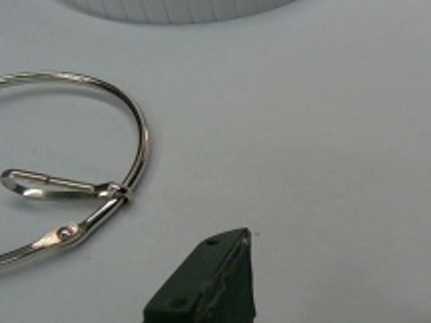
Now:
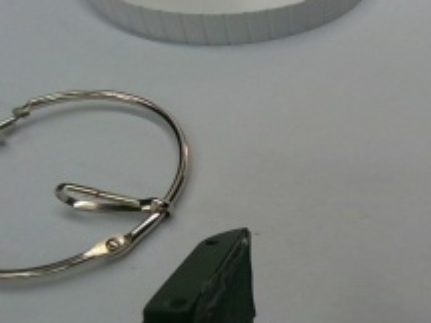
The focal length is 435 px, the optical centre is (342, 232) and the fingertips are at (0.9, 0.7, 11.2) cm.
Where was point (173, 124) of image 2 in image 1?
[132, 107]
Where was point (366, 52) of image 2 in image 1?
[340, 31]
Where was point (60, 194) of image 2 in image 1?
[7, 181]
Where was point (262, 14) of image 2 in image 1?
out of view
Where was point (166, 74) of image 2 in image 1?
[125, 55]
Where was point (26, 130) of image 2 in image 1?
out of view
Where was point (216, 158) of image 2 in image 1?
[179, 141]
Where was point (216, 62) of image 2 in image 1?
[179, 42]
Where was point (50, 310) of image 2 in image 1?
out of view
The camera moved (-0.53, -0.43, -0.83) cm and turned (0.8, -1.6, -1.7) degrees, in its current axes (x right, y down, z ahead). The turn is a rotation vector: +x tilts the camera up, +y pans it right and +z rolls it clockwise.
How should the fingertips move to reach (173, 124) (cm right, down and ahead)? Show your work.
Same point in image 1: (132, 107)
Lens distortion: small
With the camera's turn undone = (132, 107) rotated by (-0.8, 1.6, 1.7) degrees = (151, 109)
Parallax in x = 151 − 173 = -22 px
Pixels from centre = 151 − 342 = -191 px
Depth = (focal length × move right − pixels from centre × move ahead) ÷ parallax = (435 × (-0.53) − (-191) × (-0.83)) ÷ (-22) = (-230.55 − 158.53) ÷ (-22) = -389.08 ÷ (-22) = 17.7 cm
Right of the camera = (x − centre x) × depth ÷ focal length = (173 − 342) × 17.7 ÷ 435 = -6.9 cm
Down from the camera = (y − centre y) × depth ÷ focal length = (124 − 232) × 17.7 ÷ 435 = -4.4 cm
Offset = (right, down, depth) − fingertips = (-6.9, -4.4, 17.7) − (0.9, 0.7, 11.2) = (-7.8, -5.1, 6.5) cm
Between the fingers? no
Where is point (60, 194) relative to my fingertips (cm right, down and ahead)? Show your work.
Same point in image 1: (7, 181)
Lens distortion: small
With the camera's turn undone = (7, 181) rotated by (-0.8, 1.6, 1.7) degrees = (28, 179)
Parallax in x = 28 − 60 = -32 px
Pixels from centre = 28 − 342 = -314 px
Depth = (focal length × move right − pixels from centre × move ahead) ÷ parallax = (435 × (-0.53) − (-314) × (-0.83)) ÷ (-32) = (-230.55 − 260.62) ÷ (-32) = -491.17 ÷ (-32) = 15.3 cm
Right of the camera = (x − centre x) × depth ÷ focal length = (60 − 342) × 15.3 ÷ 435 = -9.9 cm
Down from the camera = (y − centre y) × depth ÷ focal length = (194 − 232) × 15.3 ÷ 435 = -1.3 cm
Offset = (right, down, depth) − fingertips = (-9.9, -1.3, 15.3) − (0.9, 0.7, 11.2) = (-10.8, -2.0, 4.1) cm
Between the fingers? no
